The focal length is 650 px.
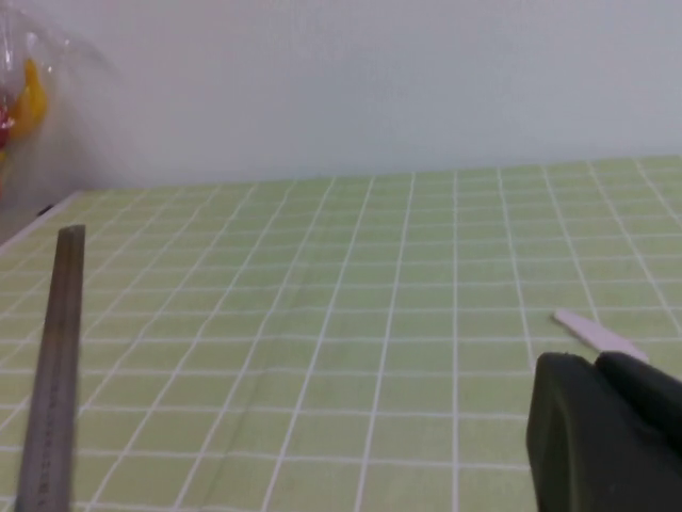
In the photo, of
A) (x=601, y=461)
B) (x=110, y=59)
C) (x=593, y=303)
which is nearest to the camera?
(x=601, y=461)

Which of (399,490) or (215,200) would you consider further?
(215,200)

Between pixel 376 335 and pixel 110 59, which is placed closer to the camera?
pixel 376 335

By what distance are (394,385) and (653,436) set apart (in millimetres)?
297

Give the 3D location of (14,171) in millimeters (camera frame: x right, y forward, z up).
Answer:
(-404, 804, 112)

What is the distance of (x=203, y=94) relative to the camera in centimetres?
71.5

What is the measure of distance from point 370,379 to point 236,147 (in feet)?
1.405

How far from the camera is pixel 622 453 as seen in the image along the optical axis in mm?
78

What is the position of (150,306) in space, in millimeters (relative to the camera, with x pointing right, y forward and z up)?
(-152, 513, -35)

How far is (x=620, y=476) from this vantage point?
7.3 centimetres

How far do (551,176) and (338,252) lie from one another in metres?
0.240

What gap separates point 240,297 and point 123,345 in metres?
0.092

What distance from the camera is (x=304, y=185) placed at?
0.730 metres

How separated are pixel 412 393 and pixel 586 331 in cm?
11.5

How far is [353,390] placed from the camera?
377mm

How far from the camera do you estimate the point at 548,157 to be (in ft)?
2.220

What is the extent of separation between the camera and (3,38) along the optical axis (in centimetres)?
70.0

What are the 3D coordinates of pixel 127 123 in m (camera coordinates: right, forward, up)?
(-0.248, 0.749, 0.160)

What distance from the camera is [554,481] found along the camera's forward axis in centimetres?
10.0

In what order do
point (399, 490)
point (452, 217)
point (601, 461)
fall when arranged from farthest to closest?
1. point (452, 217)
2. point (399, 490)
3. point (601, 461)

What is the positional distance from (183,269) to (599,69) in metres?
0.434

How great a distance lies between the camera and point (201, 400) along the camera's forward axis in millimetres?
391

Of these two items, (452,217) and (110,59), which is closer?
(452,217)
